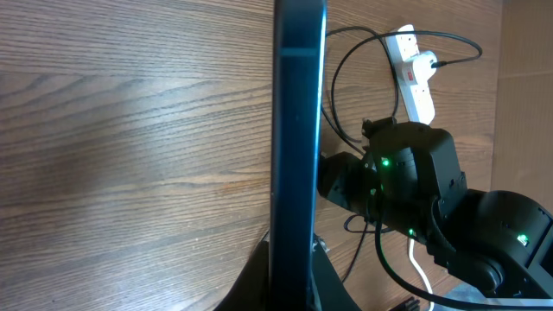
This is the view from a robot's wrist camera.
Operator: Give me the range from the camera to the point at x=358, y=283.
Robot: Depth: 55.6 cm.
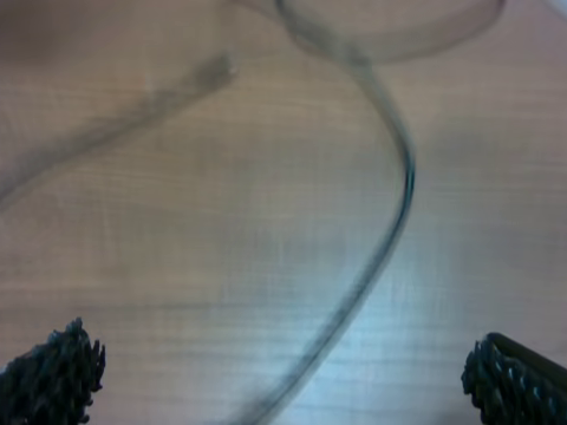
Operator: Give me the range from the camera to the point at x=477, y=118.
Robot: Depth: 23.8 cm.
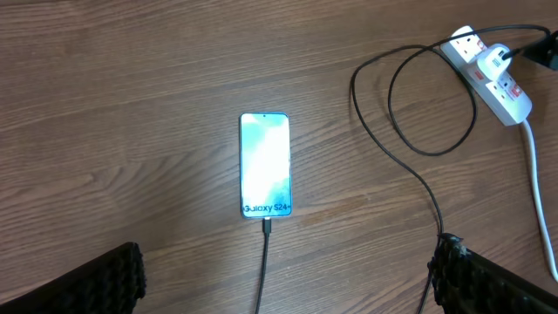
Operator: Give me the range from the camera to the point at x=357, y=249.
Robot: Depth: 45.3 cm.
